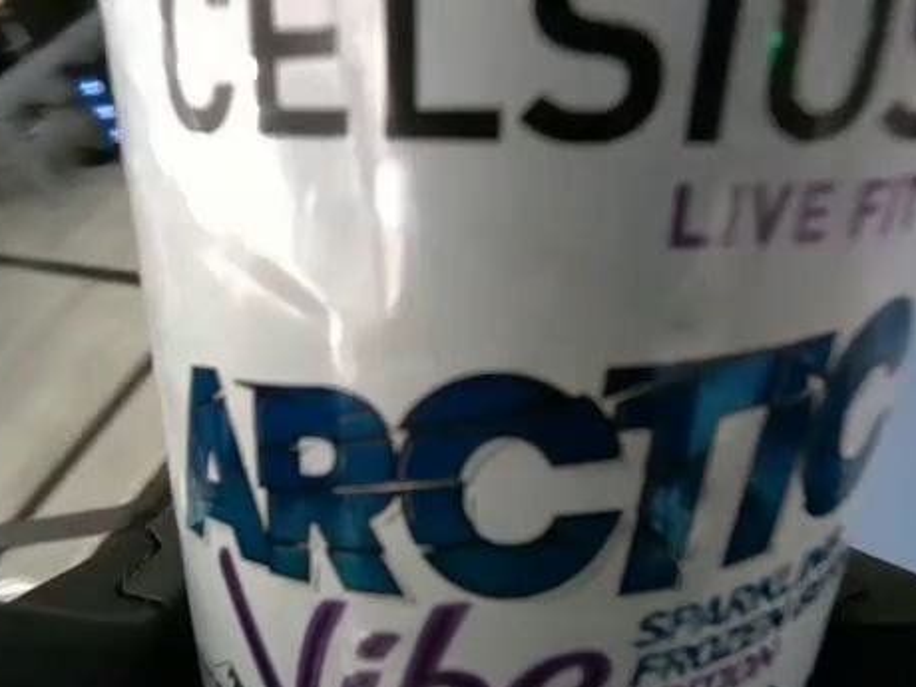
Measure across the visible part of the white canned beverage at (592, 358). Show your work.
Physical size ≈ 6.0 cm
Edges: (158, 358), (903, 358)
Size in pixels = 903 − 158 = 745 px
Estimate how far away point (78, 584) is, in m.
0.062
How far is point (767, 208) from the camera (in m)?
0.041
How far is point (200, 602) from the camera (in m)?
0.060
